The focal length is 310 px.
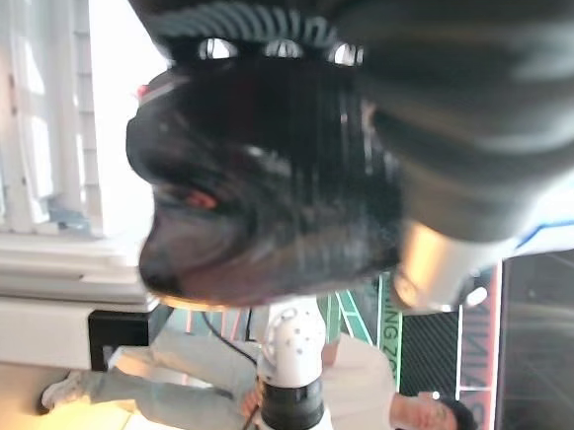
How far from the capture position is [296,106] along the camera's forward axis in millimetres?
78

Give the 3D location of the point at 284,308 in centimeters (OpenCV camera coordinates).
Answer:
(-0.3, 7.7, 25.3)

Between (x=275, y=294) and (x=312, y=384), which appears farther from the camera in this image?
(x=312, y=384)

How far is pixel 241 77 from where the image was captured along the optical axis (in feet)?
0.259

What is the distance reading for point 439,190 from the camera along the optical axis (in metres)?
0.063

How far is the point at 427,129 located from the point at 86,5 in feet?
1.033

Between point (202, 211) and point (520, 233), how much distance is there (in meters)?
0.076

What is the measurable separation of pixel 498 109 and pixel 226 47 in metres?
0.062

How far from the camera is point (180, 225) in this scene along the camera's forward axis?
8.6 cm

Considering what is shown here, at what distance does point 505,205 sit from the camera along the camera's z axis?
0.060 metres

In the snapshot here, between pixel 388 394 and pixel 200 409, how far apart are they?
580 mm

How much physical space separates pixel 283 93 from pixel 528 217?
0.199 ft

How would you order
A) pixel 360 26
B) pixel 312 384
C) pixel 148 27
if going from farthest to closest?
pixel 312 384 > pixel 148 27 > pixel 360 26

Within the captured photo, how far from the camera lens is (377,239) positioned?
0.282 ft

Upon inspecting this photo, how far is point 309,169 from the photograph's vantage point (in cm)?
7.9

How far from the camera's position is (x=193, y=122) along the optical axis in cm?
7.9

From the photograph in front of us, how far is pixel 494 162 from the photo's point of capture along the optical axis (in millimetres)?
54

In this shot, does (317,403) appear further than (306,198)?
Yes

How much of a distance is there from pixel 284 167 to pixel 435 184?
0.035m

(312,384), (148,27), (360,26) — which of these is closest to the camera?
(360,26)

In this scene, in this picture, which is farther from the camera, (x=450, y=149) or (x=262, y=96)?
(x=262, y=96)

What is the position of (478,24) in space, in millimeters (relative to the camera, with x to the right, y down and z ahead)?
(27, -26, 44)

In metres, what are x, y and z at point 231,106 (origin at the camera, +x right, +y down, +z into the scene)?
(-0.014, -0.027, 0.078)
